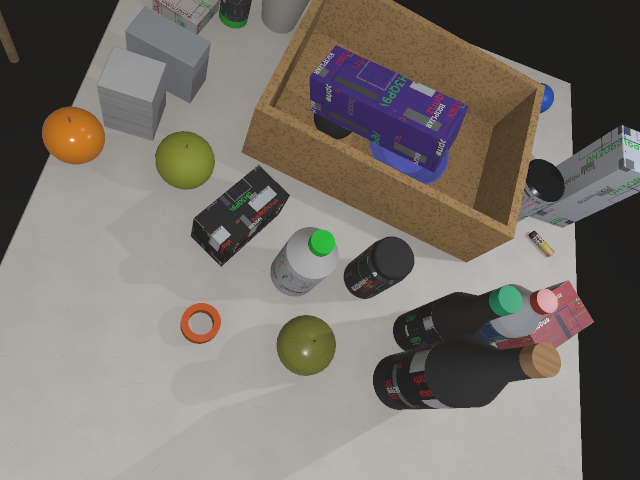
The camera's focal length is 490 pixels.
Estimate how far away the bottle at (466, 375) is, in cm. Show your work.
Real span ≈ 7.3 cm
Opposite edges: (465, 336), (468, 407)
Span in the image = √((468 − 465)² + (407 − 336)²) = 71 px
Distance = focal length × real span ÷ span in the image = 490 × 7.3 ÷ 71 = 50.4 cm
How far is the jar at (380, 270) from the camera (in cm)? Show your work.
Real span ≈ 5.8 cm
Opposite edges: (366, 249), (391, 286)
Span in the image = √((391 − 366)² + (286 − 249)²) = 45 px
Distance = focal length × real span ÷ span in the image = 490 × 5.8 ÷ 45 = 63.2 cm
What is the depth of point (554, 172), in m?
0.774
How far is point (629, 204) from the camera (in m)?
2.128
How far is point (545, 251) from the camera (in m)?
0.848
